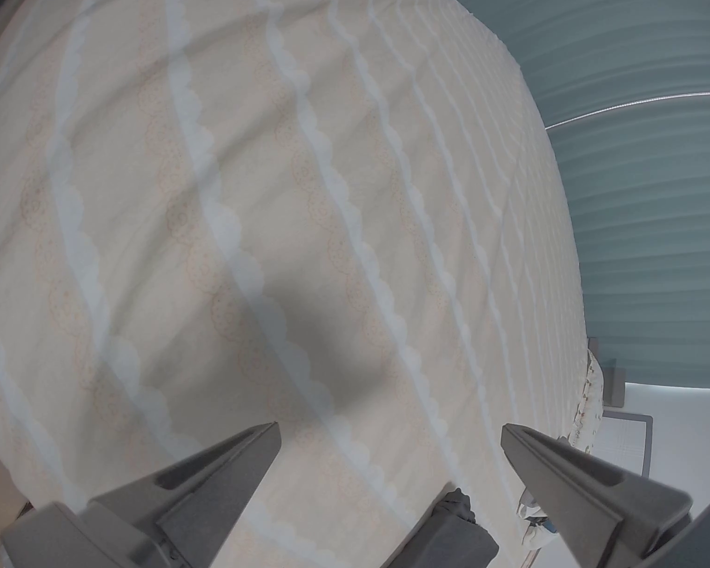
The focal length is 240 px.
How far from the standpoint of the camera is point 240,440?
7.0cm

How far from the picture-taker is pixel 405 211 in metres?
0.193

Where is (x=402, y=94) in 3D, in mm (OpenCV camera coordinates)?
(41, -191, 206)

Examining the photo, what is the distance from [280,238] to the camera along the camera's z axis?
137mm

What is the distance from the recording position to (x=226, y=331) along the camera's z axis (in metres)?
0.116

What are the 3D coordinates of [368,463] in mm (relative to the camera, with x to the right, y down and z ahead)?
(6, 132, 150)

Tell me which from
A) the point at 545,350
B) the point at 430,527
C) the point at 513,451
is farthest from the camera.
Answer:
the point at 545,350

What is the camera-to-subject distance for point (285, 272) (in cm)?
13.7

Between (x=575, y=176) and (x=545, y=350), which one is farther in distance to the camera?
(x=575, y=176)

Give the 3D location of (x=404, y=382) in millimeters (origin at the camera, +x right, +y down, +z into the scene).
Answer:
(38, 76, 176)

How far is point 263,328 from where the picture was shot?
12.6 cm

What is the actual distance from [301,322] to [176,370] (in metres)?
0.071

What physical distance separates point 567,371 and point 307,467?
2.740 feet

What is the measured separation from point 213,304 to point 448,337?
0.187 meters

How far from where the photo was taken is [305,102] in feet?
0.492

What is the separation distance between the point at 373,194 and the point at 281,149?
0.232ft

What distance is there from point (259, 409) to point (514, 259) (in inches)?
14.34

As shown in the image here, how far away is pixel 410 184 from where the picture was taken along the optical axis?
0.199 metres

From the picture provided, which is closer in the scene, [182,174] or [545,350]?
[182,174]

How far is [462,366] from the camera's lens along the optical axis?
0.716ft

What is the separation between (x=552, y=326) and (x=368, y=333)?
517 mm

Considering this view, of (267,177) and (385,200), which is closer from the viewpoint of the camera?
(267,177)

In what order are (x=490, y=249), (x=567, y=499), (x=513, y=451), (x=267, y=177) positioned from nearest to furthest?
(x=567, y=499) → (x=513, y=451) → (x=267, y=177) → (x=490, y=249)
